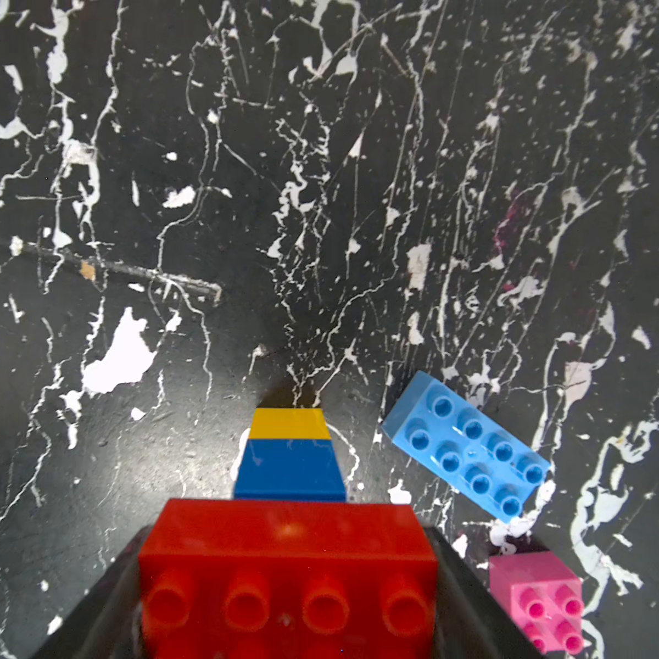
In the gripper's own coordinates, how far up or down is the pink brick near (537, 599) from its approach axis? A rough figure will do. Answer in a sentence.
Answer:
Seen from the wrist camera, the pink brick near (537, 599) sits off the gripper axis vertically, at 8 centimeters down.
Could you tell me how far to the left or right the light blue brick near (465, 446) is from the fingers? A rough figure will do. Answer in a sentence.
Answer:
In the left-right direction, the light blue brick near (465, 446) is displaced from the claw by 7 centimeters to the right.
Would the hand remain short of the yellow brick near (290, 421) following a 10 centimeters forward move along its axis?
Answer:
nope
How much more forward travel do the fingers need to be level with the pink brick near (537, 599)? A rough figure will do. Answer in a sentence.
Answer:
The approach depth from the fingertips to the pink brick near (537, 599) is about 3 centimeters.
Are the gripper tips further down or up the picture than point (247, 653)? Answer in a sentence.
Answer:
In the picture, the gripper tips appear further up.
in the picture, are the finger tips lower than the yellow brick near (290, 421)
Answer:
Yep.
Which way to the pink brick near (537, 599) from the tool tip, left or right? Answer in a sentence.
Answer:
The lateral correction needed for the pink brick near (537, 599) is to the right.
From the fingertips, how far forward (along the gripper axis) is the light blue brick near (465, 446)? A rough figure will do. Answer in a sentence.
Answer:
To be level with the light blue brick near (465, 446), the gripper must still advance 6 centimeters.
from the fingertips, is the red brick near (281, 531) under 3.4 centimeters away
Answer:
yep
